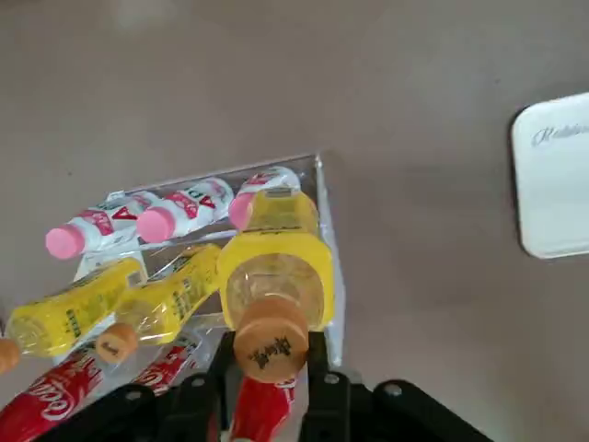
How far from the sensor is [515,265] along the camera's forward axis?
53.7 cm

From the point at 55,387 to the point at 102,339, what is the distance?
0.432 ft

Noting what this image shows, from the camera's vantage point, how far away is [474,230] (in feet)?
1.76

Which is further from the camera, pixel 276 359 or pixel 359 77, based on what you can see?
pixel 359 77

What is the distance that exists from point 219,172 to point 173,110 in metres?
0.12

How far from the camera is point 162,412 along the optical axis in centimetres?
10.5

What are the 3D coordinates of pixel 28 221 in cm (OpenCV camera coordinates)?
(-50.1, -0.2, 66.4)

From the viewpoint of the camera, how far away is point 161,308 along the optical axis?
34.3 centimetres

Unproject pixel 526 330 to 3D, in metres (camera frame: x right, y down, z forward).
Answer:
(0.364, 0.169, 0.556)

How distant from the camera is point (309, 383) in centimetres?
11.2

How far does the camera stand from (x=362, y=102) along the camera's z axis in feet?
1.71

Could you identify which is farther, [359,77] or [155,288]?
[359,77]

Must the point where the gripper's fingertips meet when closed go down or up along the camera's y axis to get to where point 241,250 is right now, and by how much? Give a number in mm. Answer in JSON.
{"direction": "up", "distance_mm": 41}

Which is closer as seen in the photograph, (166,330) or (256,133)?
(166,330)

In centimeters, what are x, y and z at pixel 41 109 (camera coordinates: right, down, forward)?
(-43.6, -19.5, 60.8)

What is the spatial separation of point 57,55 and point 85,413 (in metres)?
0.67

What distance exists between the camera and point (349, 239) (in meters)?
0.57

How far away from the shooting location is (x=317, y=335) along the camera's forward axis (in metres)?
0.14

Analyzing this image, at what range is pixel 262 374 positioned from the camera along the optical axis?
0.448 ft

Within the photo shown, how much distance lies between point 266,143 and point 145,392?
48.5 centimetres

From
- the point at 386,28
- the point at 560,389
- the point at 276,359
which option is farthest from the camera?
the point at 560,389

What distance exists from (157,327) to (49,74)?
20.21 inches

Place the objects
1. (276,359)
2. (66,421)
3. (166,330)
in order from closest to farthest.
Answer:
(66,421) → (276,359) → (166,330)

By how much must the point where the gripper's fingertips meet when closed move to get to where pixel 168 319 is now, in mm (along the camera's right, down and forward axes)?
(-116, 41, 192)

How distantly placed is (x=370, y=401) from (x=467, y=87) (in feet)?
1.67

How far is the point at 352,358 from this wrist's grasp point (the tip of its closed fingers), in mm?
508

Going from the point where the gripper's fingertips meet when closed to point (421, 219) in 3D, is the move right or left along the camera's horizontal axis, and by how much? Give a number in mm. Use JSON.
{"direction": "right", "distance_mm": 201}
